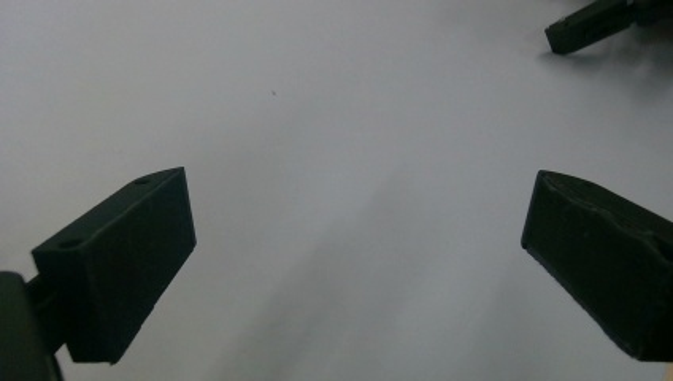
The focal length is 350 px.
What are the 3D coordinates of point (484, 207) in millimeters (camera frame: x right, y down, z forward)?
(75, 8, 175)

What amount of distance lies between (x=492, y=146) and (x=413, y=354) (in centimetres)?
12.0

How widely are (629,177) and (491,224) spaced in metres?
0.089

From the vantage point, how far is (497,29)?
24.5 centimetres

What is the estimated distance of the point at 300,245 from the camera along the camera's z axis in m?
0.161

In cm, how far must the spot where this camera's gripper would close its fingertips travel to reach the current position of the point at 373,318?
6.3

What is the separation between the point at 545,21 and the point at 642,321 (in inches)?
10.37

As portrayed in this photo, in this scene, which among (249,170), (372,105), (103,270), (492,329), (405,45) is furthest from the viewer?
(405,45)

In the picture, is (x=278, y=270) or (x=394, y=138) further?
(x=394, y=138)

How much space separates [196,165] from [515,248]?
0.543 feet

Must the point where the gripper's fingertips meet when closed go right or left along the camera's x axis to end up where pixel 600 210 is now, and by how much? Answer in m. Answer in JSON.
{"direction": "right", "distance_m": 0.044}

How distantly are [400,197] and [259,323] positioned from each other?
3.51 inches

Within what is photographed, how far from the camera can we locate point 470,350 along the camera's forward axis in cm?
14.1

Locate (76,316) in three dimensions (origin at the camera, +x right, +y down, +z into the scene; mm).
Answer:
(-46, 23, 61)

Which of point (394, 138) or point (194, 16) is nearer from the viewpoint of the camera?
point (394, 138)

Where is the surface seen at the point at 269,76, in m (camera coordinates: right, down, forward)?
(-0.042, -0.071, 0.215)

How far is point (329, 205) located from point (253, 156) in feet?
0.165

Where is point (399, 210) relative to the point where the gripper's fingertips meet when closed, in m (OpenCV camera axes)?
(0.021, 0.008, 0.061)

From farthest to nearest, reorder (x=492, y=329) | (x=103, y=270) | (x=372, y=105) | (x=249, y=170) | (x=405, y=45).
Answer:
(x=405, y=45) > (x=372, y=105) > (x=249, y=170) > (x=492, y=329) > (x=103, y=270)

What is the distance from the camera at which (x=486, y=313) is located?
0.487 feet

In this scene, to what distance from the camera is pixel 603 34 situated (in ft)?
0.689

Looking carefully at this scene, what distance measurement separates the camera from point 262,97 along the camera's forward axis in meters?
0.207

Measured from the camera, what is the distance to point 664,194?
18.2 centimetres

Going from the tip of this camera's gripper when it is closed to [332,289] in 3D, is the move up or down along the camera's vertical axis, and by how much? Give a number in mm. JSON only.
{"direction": "down", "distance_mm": 42}

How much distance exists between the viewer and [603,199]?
0.243ft

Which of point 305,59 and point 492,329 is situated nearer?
point 492,329

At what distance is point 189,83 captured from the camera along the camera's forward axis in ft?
0.692
